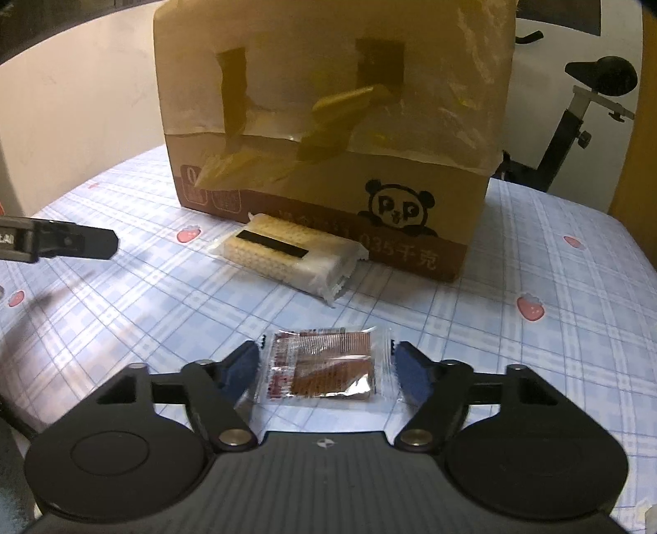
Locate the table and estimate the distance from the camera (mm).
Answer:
(555, 255), 251 mm

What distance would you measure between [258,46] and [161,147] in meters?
0.462

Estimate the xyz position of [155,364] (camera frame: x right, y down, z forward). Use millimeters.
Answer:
(-102, 57, 156)

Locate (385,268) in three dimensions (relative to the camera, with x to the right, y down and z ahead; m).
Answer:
(0.043, 0.001, 0.230)

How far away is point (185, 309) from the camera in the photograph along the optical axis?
0.631 feet

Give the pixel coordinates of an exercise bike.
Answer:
(593, 97)

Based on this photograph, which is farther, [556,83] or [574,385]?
[556,83]

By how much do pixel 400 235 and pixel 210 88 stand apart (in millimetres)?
188

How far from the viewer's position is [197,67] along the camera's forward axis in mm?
195

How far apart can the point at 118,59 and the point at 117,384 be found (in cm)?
125.0

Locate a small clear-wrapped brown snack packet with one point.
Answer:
[324, 365]

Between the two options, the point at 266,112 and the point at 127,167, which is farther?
the point at 127,167

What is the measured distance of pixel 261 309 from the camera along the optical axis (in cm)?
19.4

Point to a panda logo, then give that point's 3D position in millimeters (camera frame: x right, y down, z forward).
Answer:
[396,207], at (46, -40, 202)

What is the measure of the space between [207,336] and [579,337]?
259 millimetres

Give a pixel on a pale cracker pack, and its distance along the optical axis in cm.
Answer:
[287, 251], 21.1 cm

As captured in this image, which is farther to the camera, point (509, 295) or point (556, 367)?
point (509, 295)

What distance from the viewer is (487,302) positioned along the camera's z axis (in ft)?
0.662

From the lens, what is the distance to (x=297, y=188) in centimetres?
22.9

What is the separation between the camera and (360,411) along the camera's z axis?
5.52 inches

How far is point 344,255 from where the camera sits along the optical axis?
210 millimetres

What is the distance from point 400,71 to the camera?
145 millimetres
